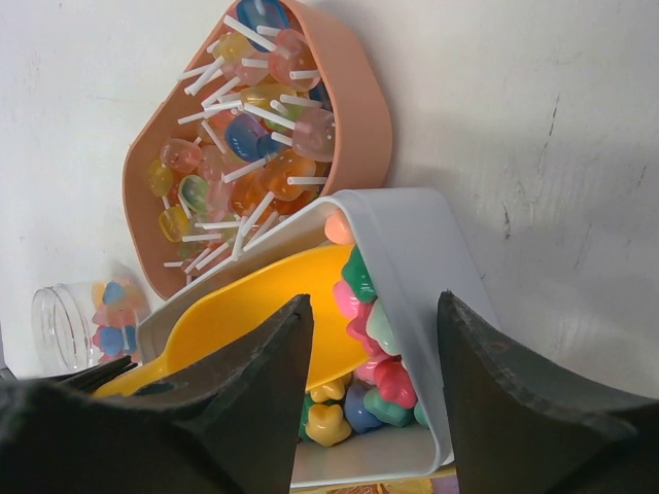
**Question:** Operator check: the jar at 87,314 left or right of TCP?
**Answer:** Left.

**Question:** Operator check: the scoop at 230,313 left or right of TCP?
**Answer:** Left.

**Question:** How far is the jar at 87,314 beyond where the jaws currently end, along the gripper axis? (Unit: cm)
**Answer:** 11 centimetres.

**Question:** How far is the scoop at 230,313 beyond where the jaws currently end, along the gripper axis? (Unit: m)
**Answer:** 0.03 metres.

